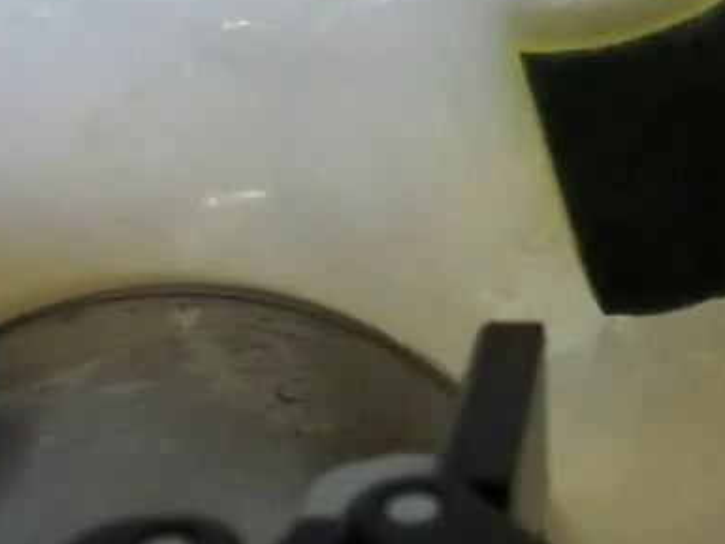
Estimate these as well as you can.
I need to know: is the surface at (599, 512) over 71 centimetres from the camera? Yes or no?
no

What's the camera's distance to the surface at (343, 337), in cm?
Looks like 35.8 centimetres.

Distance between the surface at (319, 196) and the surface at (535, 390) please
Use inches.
About 8.7 inches apart.

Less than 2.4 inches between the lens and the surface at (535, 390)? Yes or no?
no

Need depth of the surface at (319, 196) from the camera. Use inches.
Somewhere near 14.1 inches.

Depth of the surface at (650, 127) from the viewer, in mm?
Estimated at 334 millimetres.

